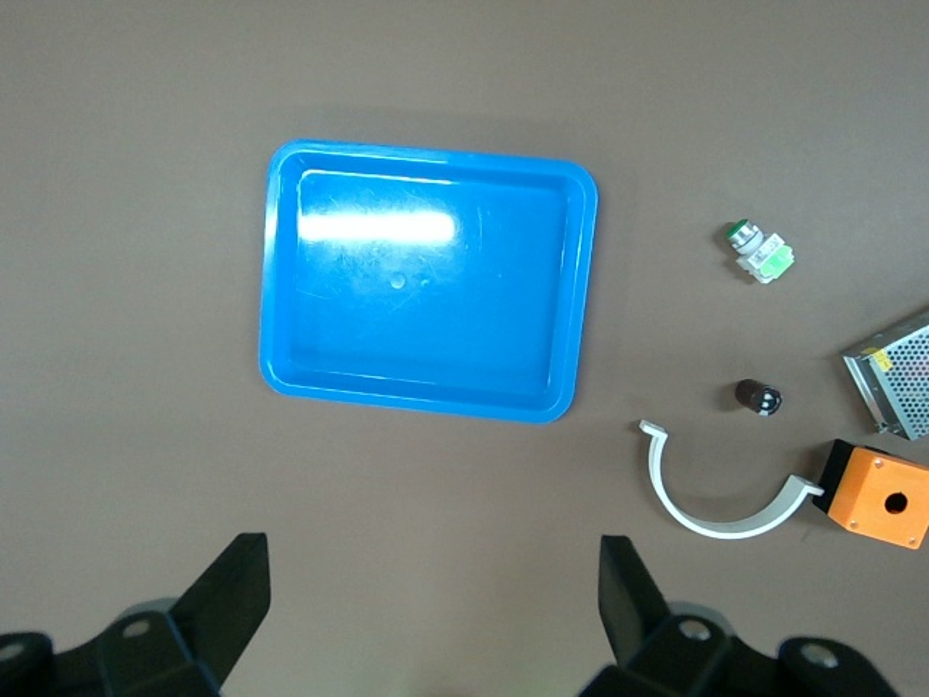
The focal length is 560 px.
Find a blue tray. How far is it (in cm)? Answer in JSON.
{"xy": [427, 272], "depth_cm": 59.7}
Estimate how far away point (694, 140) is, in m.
0.56
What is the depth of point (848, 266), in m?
0.57
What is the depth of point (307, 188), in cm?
59.3
